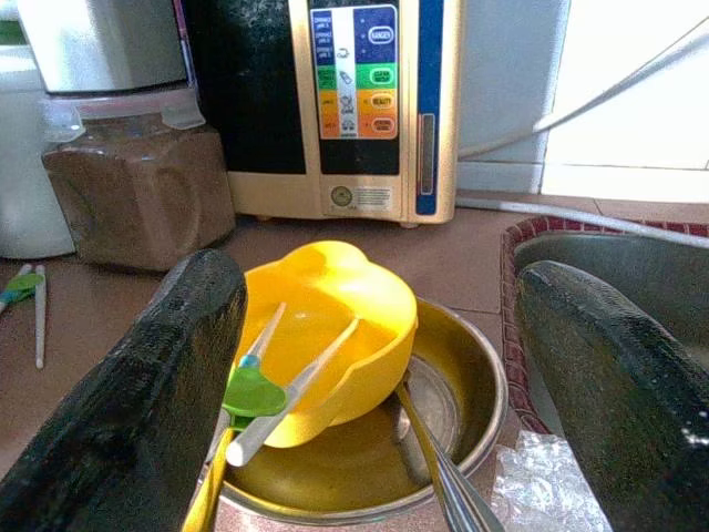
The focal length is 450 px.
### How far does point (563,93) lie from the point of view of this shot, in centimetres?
47.5 cm

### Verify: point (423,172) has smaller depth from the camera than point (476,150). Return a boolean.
true

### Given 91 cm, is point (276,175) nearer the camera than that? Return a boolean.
true

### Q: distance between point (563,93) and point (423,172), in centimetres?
21.4 cm

